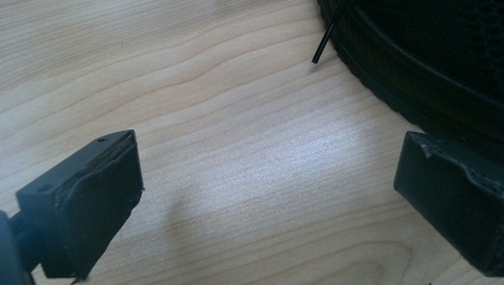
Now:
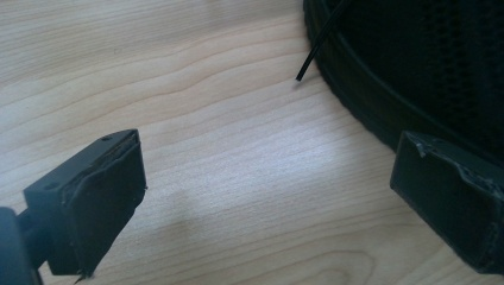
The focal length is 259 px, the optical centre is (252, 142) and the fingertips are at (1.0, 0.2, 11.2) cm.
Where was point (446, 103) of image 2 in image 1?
[488, 69]
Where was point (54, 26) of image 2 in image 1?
[61, 25]
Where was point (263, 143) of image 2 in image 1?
[280, 129]
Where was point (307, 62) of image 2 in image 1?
[323, 42]
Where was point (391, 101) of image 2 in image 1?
[420, 75]
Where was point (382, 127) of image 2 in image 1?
[410, 105]
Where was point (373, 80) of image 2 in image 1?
[398, 53]
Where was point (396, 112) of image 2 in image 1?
[426, 87]
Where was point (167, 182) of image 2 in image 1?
[181, 174]
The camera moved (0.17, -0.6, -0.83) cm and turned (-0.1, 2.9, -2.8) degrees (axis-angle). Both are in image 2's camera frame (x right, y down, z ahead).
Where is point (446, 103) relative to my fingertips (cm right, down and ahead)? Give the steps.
Match in image 1: (488, 69)
Lens distortion: small
With the camera's turn undone = (488, 69) rotated by (0.1, -2.9, 2.8) degrees = (468, 82)
Disparity in x = 468 - 446 = 22 px
Pixels from centre = 468 - 252 = 216 px
Depth = (focal length * move right - pixels from centre * move ahead) / disparity = (259 * 0.17 - 216 * (-0.83)) / 22 = (44.03 - (-179.28)) / 22 = 223.31 / 22 = 10.2 cm
Right of the camera: about 7.8 cm
Down from the camera: about -1.6 cm
From the fingertips = (right, down, depth) - fingertips = (7.8, -1.6, 10.2) - (1.0, 0.2, 11.2) = (6.8, -1.8, -1.0) cm
If I closed now, would that point be between the fingertips? no
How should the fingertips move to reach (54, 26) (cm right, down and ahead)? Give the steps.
Match in image 1: (61, 25)
Lens distortion: small
With the camera's turn undone = (61, 25) rotated by (0.1, -2.9, 2.8) degrees = (46, 10)
Disparity in y = 10 - 26 = -16 px
Pixels from centre = 10 - 142 = -132 px
Depth = (focal length * move down - pixels from centre * move ahead) / disparity = (259 * (-0.6) - (-132) * (-0.83)) / (-16) = (-155.4 - 109.56) / (-16) = -264.96 / (-16) = 16.6 cm
Right of the camera = (x - centre x) * depth / focal length = (54 - 252) * 16.6 / 259 = -12.7 cm
Down from the camera = (y - centre y) * depth / focal length = (26 - 142) * 16.6 / 259 = -7.4 cm
From the fingertips = (right, down, depth) - fingertips = (-12.7, -7.4, 16.6) - (1.0, 0.2, 11.2) = (-13.7, -7.6, 5.4) cm
If I closed now, would that point be between the fingertips? no
